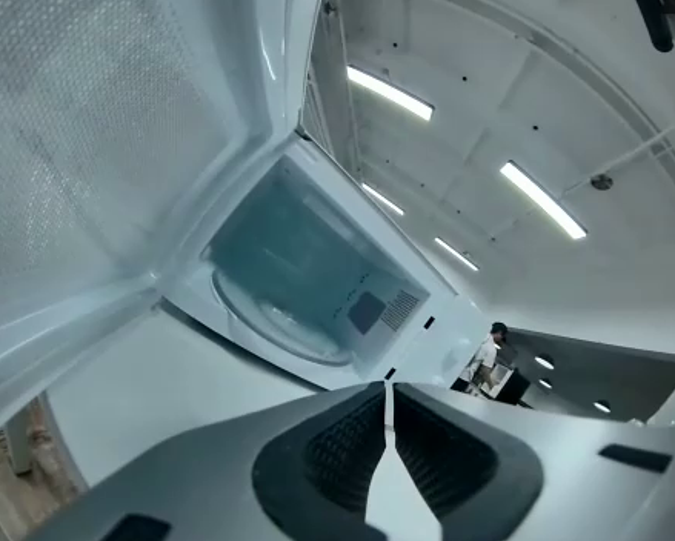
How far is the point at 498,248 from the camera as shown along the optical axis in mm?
4315

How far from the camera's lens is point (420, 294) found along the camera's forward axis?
35.2 cm

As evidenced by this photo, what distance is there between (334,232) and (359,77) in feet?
9.90

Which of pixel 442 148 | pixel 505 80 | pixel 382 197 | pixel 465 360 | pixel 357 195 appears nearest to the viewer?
pixel 357 195

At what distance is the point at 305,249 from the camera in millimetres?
514

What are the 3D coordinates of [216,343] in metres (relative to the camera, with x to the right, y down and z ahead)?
(-0.152, 0.089, 0.276)

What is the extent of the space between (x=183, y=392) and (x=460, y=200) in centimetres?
499.5

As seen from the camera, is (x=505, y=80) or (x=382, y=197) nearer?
(x=505, y=80)

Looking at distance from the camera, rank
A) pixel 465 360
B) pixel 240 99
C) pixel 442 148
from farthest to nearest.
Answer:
pixel 442 148
pixel 465 360
pixel 240 99

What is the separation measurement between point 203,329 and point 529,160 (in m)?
3.72

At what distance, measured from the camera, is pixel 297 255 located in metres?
0.51

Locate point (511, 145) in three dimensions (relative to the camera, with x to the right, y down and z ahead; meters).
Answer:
(2.275, -1.742, 2.340)

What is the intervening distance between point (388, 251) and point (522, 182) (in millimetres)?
2700

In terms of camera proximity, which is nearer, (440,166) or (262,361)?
(262,361)

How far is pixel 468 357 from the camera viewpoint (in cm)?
33.3

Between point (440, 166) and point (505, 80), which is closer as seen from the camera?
point (505, 80)

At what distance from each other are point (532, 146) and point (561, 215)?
104.4 centimetres

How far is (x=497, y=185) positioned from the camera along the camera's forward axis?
309.1 centimetres

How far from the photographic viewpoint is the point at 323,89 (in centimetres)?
316.8

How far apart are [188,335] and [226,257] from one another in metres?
0.23

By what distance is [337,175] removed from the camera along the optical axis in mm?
258

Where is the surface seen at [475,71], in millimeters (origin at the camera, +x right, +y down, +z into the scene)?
(1493, -2374, 1881)

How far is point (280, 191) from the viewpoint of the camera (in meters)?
0.47
